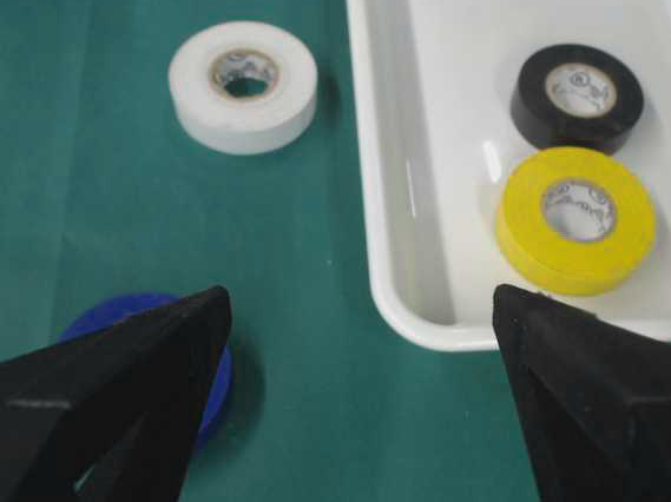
To fit around the yellow tape, the fingers should spread 7.5 centimetres.
The yellow tape has a depth from the camera of 37.6 centimetres.
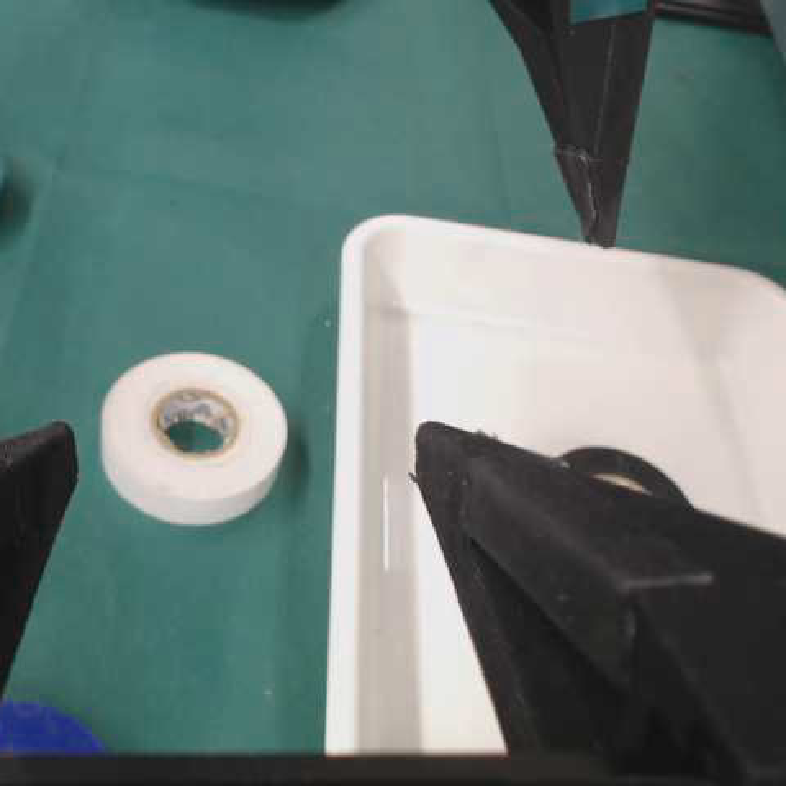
The white roll has a depth from the camera of 41.5 centimetres.
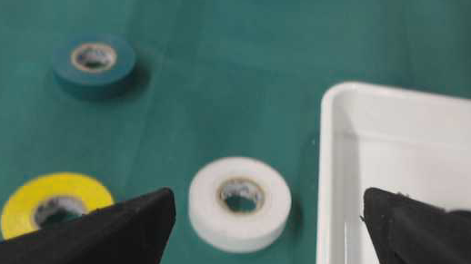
The white roll at x=232, y=230 has a depth from the camera of 41.8 centimetres.
